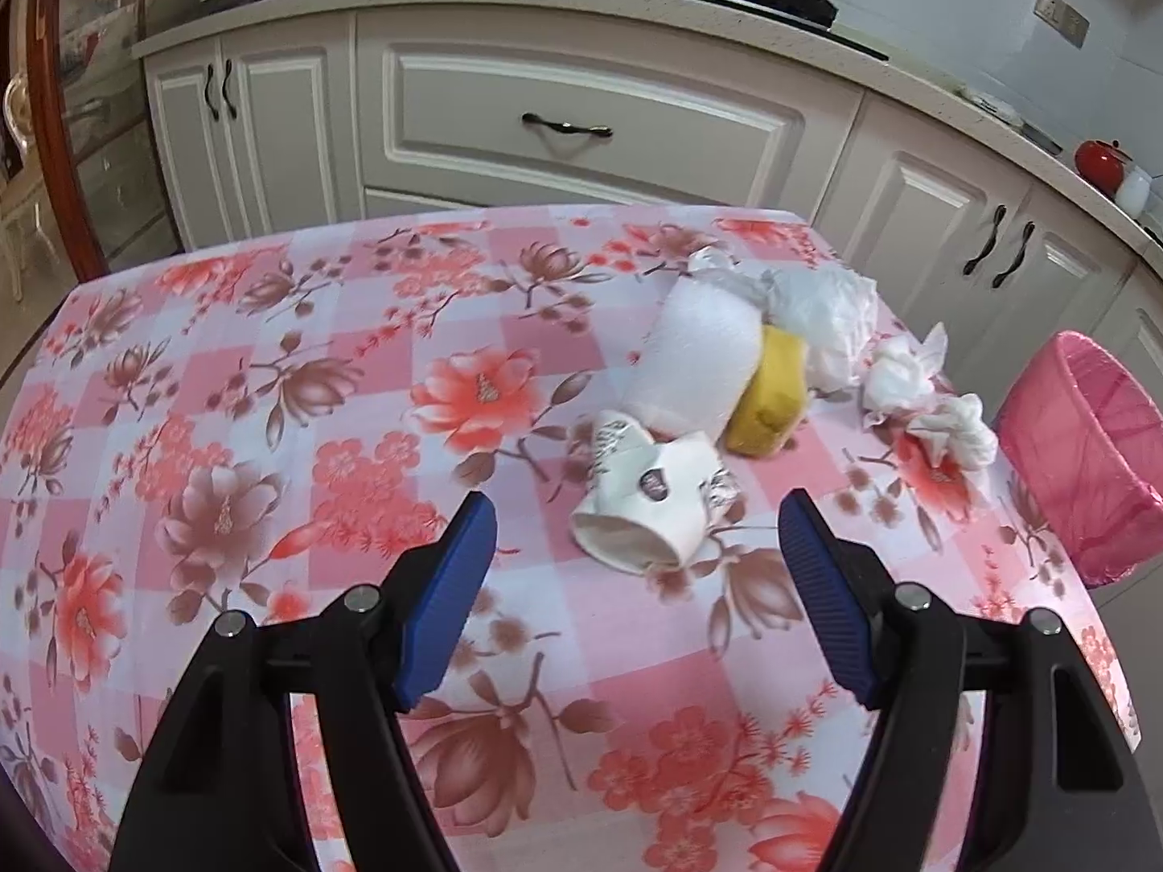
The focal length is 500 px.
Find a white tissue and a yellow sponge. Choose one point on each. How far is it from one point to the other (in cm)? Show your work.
White tissue: pixel (955, 431), depth ≈ 27.4 cm
Yellow sponge: pixel (771, 406), depth ≈ 23.8 cm
Offset across the image ≈ 14.2 cm
Depth offset = 27.4 − 23.8 = 3.6 cm
Distance = √(offset across the image² + depth offset²) = √(14.2² + 3.6²) = 14.6 cm
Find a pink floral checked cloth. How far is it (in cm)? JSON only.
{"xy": [244, 424], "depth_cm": 21.4}
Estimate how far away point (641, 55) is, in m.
0.534
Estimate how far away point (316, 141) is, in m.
0.678
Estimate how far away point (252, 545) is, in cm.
17.3
